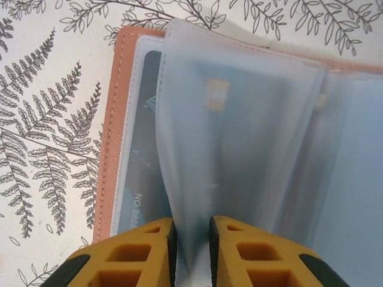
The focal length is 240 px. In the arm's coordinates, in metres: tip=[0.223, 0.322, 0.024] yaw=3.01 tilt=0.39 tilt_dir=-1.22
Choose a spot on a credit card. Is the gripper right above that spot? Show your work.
Credit card: pixel (139, 155)
Going straight down, the gripper lands at: (193, 228)
Error right in the image ≈ -0.022 m
Error up in the image ≈ 0.028 m
Image right, in the arm's axes = (cos(yaw), sin(yaw)) = (cos(3.01), sin(3.01)) = (-0.991, 0.131)
Image up, in the arm's axes = (-sin(yaw), cos(yaw)) = (-0.131, -0.991)
Move = error right × image right + error up × image up = -0.022 × (-0.991, 0.131) + 0.028 × (-0.131, -0.991) = (0.018, -0.031) m
New position = tip + move = (0.223, 0.322) + (0.018, -0.031) = (0.241, 0.291) m
Distance to move = √(0.018² + (-0.031)²) = 0.036 m
Lined up (within 0.02 m)? 0.036 ≥ 0.02, so no
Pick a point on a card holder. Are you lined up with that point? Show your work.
Card holder: pixel (109, 144)
Going straight down, the gripper lands at: (193, 228)
Error right in the image ≈ -0.039 m
Error up in the image ≈ 0.032 m
Image right, in the arm's axes = (cos(yaw), sin(yaw)) = (cos(3.01), sin(3.01)) = (-0.991, 0.131)
Image up, in the arm's axes = (-sin(yaw), cos(yaw)) = (-0.131, -0.991)
Move = error right × image right + error up × image up = -0.039 × (-0.991, 0.131) + 0.032 × (-0.131, -0.991) = (0.034, -0.037) m
New position = tip + move = (0.223, 0.322) + (0.034, -0.037) = (0.257, 0.285) m
Distance to move = √(0.034² + (-0.037)²) = 0.050 m
Lined up (within 0.02 m)? 0.050 ≥ 0.02, so no
